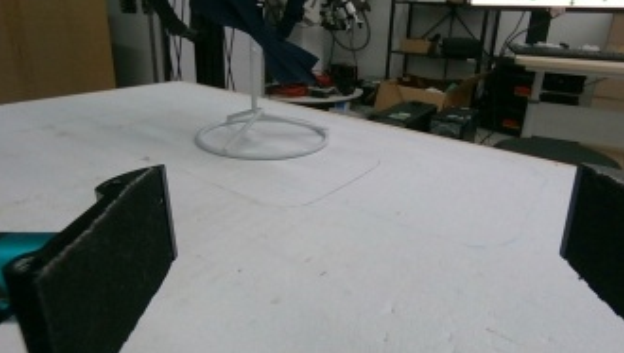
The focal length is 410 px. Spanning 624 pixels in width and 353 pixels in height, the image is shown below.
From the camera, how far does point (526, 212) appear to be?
0.297 m

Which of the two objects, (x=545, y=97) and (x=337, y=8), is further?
(x=337, y=8)

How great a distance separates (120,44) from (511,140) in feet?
6.827

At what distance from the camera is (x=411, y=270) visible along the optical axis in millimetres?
229

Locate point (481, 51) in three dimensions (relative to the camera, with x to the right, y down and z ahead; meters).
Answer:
(1.165, -0.860, 2.760)

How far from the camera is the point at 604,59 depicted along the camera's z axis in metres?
1.294

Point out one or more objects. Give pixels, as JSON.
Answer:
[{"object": "navy bow tie", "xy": [263, 27]}]

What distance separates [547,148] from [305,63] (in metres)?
1.010

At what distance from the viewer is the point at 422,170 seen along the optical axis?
0.365 meters

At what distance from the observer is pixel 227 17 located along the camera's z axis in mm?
324

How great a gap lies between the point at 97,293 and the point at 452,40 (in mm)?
3161

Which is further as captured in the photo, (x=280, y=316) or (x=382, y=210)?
(x=382, y=210)

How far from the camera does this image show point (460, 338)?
184 mm

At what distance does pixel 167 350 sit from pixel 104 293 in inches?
4.83

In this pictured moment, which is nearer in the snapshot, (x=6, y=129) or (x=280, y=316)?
(x=280, y=316)

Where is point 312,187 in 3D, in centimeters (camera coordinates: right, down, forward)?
(0.1, 0.9, 32.6)

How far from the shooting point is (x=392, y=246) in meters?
0.252

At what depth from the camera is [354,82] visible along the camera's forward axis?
11.295 feet
